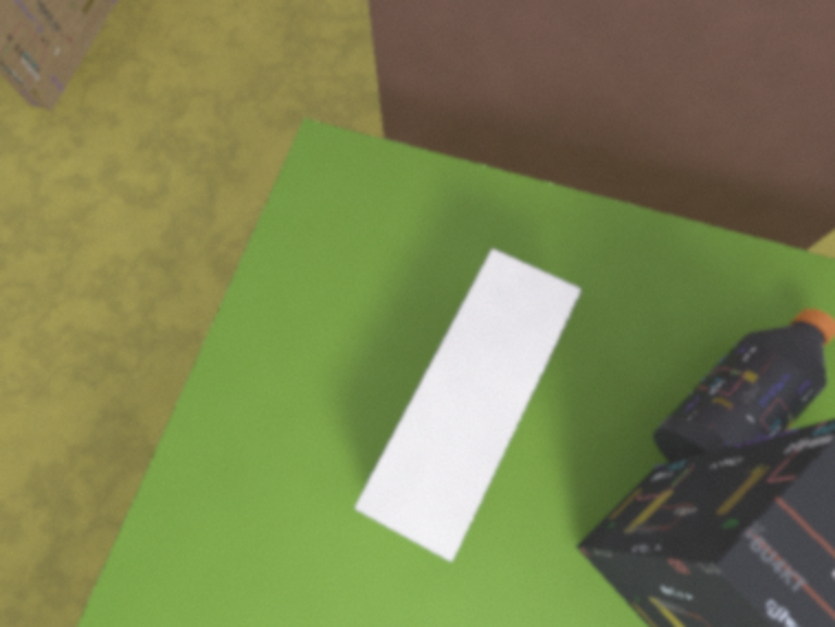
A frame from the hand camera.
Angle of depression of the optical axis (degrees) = 70
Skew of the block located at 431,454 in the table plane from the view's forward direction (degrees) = 30
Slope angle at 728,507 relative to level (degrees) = 90
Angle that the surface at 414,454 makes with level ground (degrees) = 0
